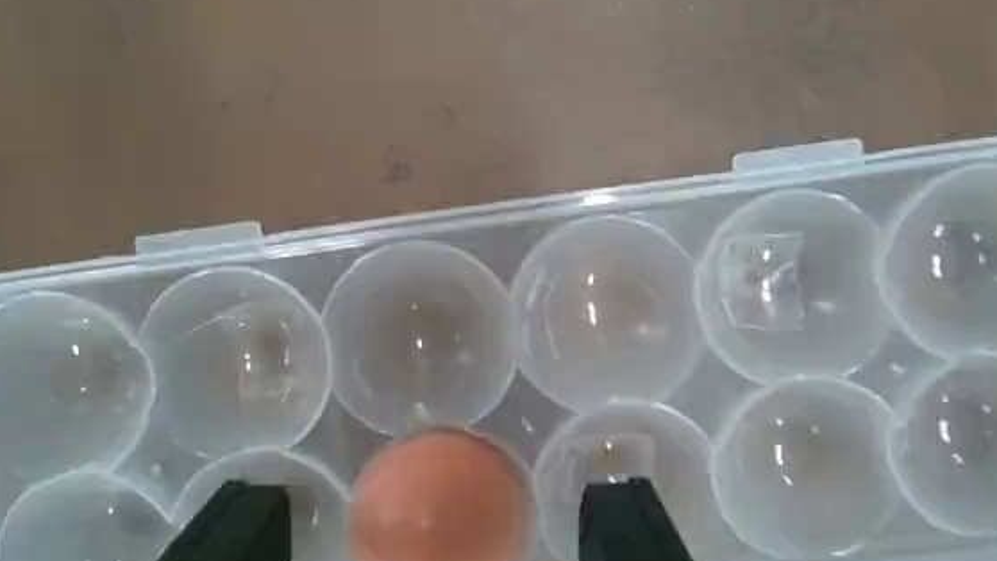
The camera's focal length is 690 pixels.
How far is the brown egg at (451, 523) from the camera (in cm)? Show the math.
True span: about 4.4 cm
Edges: (352, 523), (527, 523)
Span in pixels = 527 - 352 = 175 px
Depth = focal length * true span / span in pixels = 690 * 4.4 / 175 = 17.3 cm
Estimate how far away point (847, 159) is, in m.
0.160
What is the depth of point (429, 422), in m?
0.180
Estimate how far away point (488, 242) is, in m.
0.171
